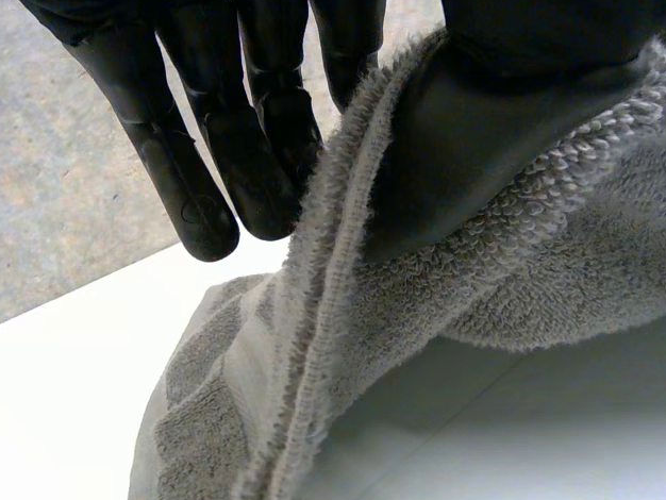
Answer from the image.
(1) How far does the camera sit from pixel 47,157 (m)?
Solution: 0.546
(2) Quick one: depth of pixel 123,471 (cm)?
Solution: 29.0
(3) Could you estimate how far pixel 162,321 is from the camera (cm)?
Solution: 45.6
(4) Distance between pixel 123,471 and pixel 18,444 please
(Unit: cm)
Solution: 12.4
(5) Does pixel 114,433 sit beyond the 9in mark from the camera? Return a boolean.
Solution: true
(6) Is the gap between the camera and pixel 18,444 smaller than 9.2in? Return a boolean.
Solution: false
